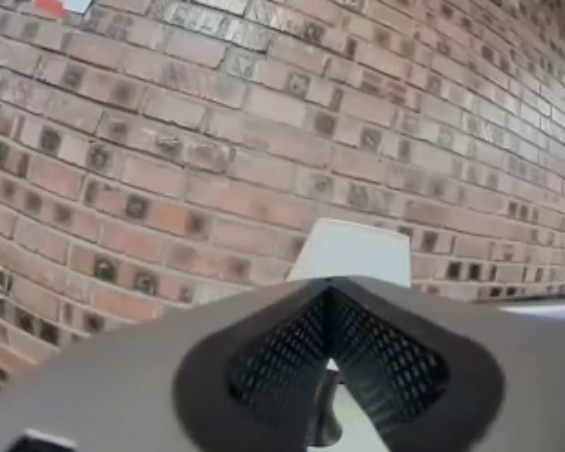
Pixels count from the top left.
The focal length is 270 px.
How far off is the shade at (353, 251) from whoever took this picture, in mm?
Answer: About 354 mm.
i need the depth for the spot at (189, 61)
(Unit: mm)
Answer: I'd estimate 425 mm.
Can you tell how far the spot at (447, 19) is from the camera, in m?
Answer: About 0.483 m.
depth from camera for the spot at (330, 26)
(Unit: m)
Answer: Roughly 0.449 m.
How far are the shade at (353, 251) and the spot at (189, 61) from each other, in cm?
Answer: It's about 42.0 cm.
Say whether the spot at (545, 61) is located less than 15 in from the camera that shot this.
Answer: no
